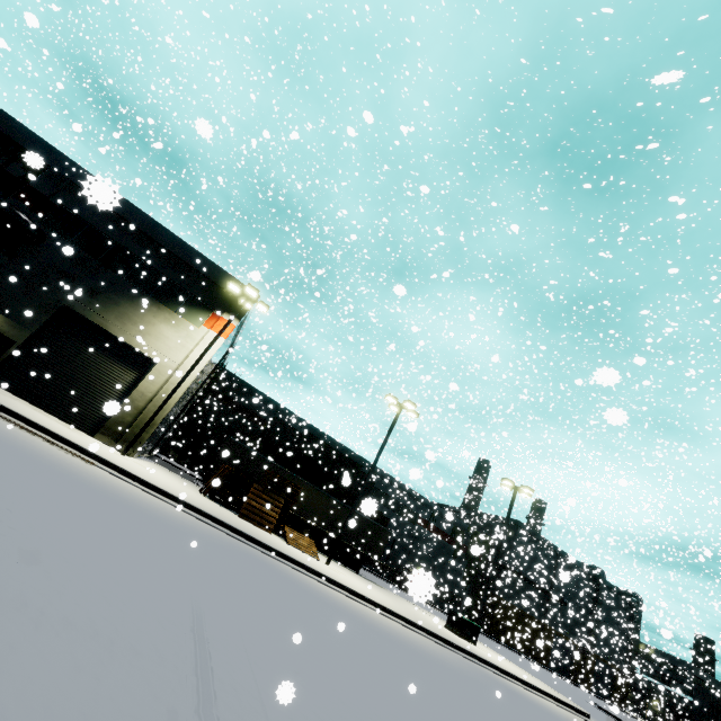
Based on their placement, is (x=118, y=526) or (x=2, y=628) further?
(x=118, y=526)

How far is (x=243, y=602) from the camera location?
6.47 metres

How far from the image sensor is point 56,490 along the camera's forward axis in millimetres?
6766

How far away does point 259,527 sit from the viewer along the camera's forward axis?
58.9ft

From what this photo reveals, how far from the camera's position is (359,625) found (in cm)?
1002

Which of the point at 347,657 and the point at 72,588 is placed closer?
the point at 72,588

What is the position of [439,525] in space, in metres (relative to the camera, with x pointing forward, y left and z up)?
(49.19, -10.84, -22.52)

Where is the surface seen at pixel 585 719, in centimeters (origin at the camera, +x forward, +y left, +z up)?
(1762, -1099, -1754)

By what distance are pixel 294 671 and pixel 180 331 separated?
60.4 feet

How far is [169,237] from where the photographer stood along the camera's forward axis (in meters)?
20.4

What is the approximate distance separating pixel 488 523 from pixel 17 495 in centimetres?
6574

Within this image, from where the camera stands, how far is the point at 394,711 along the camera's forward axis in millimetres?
5371

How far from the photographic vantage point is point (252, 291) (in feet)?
62.5

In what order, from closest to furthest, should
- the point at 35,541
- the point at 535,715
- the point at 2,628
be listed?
the point at 2,628 < the point at 35,541 < the point at 535,715

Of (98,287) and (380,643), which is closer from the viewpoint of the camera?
(380,643)

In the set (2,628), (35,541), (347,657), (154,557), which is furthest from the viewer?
(347,657)

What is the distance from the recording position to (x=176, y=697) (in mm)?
3021

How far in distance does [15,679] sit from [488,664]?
20.0 m

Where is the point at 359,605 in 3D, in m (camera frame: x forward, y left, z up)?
(13.66, 0.02, -9.28)

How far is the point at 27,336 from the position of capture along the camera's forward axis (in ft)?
55.4

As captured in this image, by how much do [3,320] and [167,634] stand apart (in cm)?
1980

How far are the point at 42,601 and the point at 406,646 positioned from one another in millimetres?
10819

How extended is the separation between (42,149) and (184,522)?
20.8 meters
